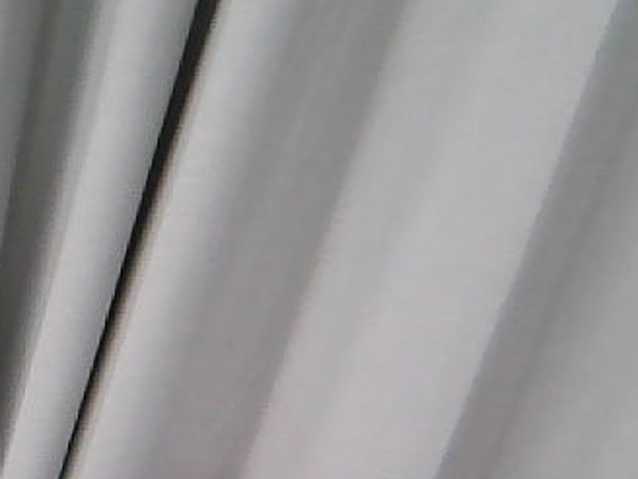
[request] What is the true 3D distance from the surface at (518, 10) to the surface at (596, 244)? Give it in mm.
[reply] 160 mm
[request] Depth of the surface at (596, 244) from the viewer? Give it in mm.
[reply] 611 mm
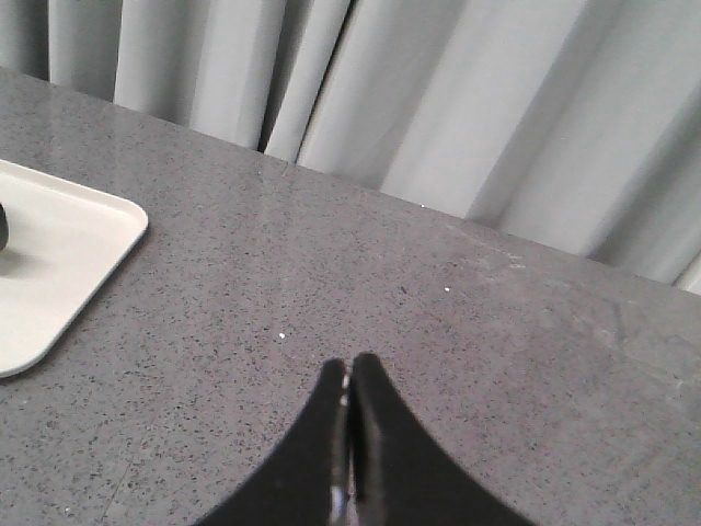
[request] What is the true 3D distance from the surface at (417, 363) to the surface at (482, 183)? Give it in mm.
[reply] 292 mm
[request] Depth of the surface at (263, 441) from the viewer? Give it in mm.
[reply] 370 mm
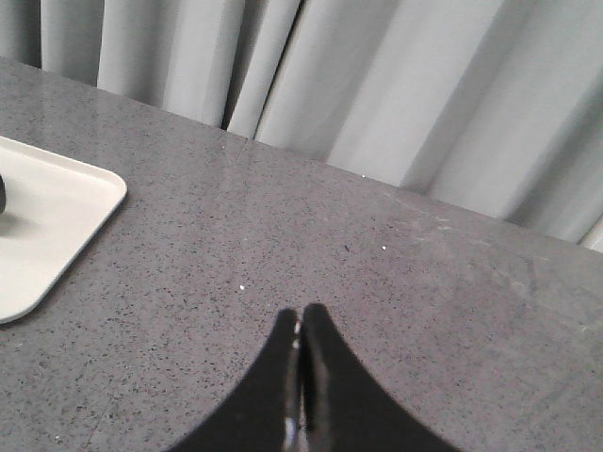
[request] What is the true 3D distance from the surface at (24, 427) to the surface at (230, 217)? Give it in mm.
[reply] 284 mm
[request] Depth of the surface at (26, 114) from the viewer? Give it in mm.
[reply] 571 mm
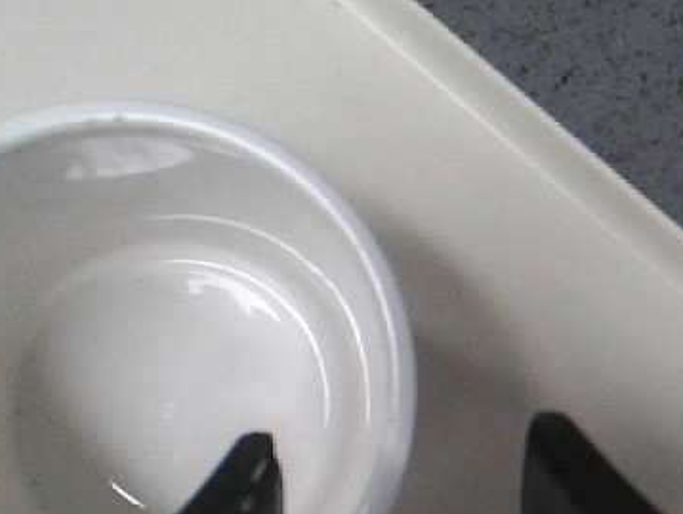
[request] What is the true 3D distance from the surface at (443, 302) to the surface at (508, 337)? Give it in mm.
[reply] 19 mm
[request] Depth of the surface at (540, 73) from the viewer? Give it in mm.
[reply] 261 mm
